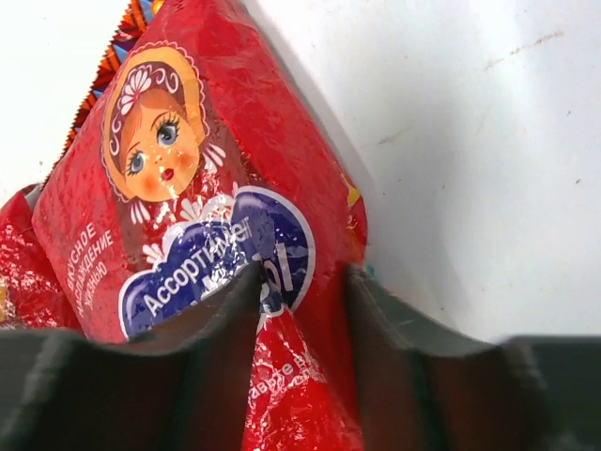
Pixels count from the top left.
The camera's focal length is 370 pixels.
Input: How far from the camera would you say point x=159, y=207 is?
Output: 15.8 cm.
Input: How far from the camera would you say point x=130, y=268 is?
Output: 17.2 cm.
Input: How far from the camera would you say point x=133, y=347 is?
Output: 6.5 cm.
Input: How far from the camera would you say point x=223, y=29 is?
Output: 14.7 cm.
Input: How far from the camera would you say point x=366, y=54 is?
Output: 14.9 cm.
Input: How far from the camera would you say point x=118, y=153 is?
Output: 16.6 cm.
